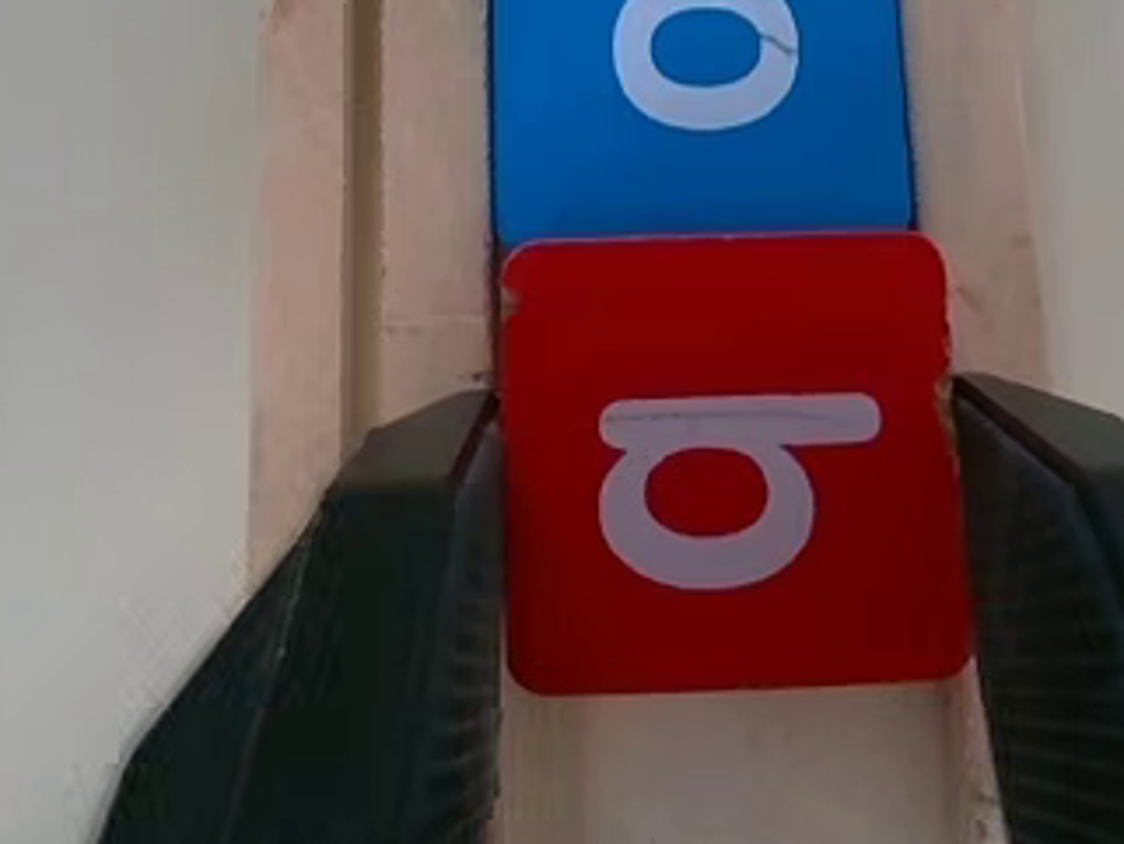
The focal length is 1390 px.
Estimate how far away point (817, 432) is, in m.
0.097
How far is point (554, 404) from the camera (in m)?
0.098
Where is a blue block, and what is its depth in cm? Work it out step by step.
Position in the image: (698, 68)
Edge pixels: (494, 63), (896, 43)
Size in the image = √((896 - 494)² + (63 - 43)²) = 402 px
True size ≈ 3.3 cm
Distance = focal length × true size / size in the image = 1390 × 3.3 / 402 = 11.4 cm
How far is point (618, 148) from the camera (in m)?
0.111
